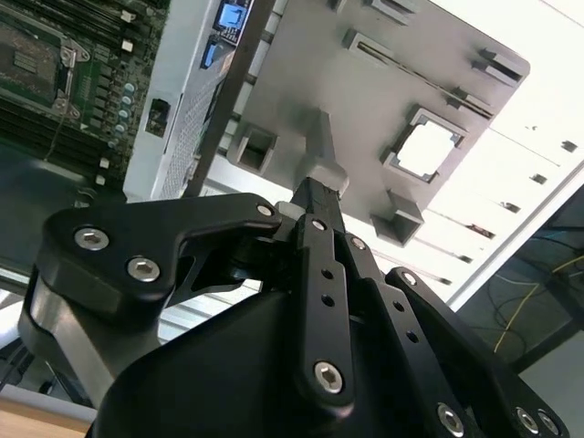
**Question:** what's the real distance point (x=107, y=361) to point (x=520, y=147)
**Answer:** 41.1 centimeters

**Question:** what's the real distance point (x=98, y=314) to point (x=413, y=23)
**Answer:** 32.9 centimeters

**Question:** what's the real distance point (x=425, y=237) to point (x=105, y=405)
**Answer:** 41.3 centimeters

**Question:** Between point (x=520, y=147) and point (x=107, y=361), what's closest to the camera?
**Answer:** point (x=107, y=361)

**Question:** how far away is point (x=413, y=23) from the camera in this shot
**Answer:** 30.3 centimeters

